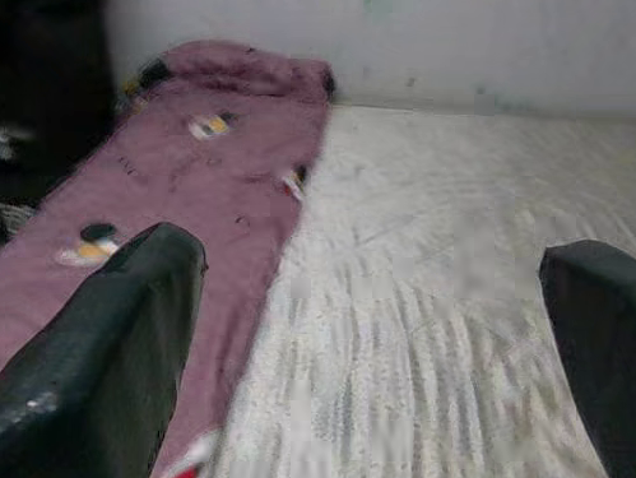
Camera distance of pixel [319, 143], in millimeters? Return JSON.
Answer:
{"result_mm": 1113}
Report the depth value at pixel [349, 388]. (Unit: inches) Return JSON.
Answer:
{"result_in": 23.2}
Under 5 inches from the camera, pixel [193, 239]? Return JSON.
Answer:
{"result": true}
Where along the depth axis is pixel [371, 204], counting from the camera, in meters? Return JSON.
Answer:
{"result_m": 0.933}
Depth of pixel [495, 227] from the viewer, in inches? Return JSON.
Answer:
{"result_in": 34.5}
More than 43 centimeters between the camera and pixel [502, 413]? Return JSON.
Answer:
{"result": true}
